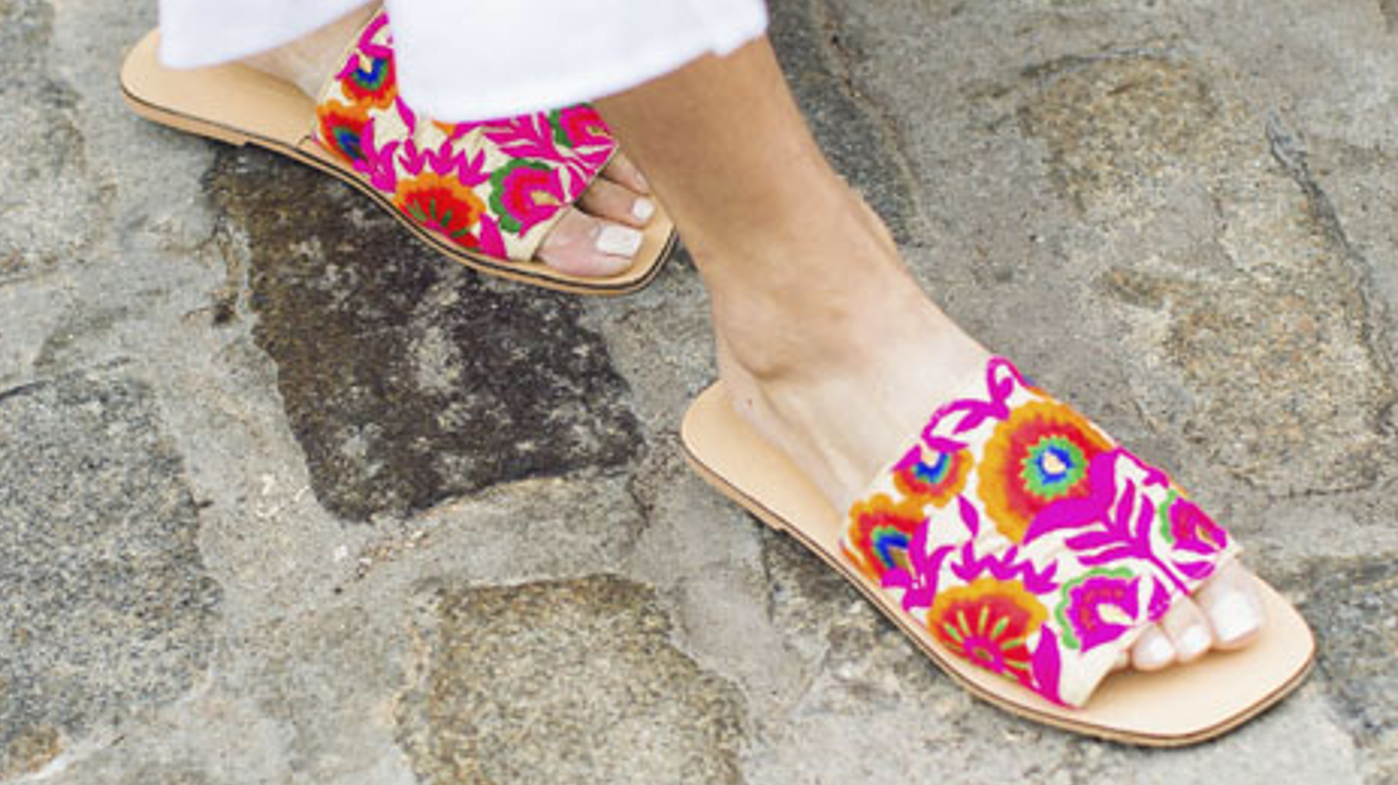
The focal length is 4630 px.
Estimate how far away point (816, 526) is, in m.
1.671
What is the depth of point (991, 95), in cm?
188.0
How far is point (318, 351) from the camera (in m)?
1.796
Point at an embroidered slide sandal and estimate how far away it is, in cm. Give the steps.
Pixel: (1031, 563)
Endpoints: (689, 415), (1293, 686)
Size in pixels = √((1293 - 689)² + (686 - 415)²) = 662 px
Actual size ≈ 23.2 cm
Distance = focal length × actual size / size in pixels = 4630 × 23.2 / 662 = 162.3 cm
